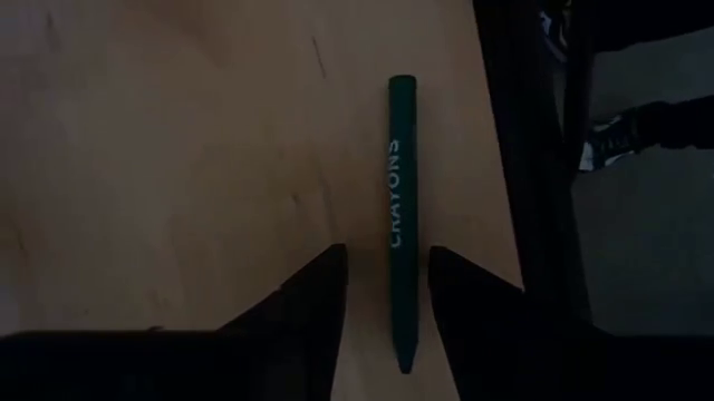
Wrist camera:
Q: If a caption for this image read 'the dark green crayon near x=402, y=201 is on the right, the dark frame rail near x=524, y=144 is on the left', would the caption contain an error?
A: yes
Q: Suppose someone nudged the dark frame rail near x=524, y=144 farther from the gripper. In the camera's view, would it shift left or right?
A: right
